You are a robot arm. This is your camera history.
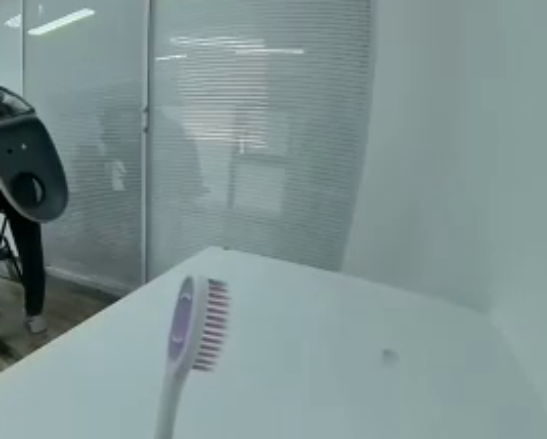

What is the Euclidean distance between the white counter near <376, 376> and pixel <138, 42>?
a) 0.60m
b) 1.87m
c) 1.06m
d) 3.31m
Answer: b
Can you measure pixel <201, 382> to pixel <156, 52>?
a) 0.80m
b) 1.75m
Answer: b
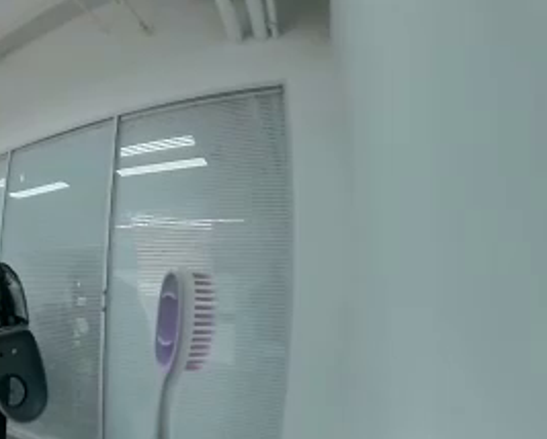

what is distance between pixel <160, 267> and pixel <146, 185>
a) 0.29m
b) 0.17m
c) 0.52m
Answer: c
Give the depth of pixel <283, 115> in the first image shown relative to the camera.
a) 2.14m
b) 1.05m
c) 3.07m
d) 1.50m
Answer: d
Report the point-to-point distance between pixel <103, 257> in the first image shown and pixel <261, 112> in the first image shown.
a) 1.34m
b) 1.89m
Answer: a
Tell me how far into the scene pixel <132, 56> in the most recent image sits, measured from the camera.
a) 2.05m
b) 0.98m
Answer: a
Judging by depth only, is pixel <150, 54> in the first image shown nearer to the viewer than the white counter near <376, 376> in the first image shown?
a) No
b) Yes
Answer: a
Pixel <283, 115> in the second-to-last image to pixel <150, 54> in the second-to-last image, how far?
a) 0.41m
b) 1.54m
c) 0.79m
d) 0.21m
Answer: c
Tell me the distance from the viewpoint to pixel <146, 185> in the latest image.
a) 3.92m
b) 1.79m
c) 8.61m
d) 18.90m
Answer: b
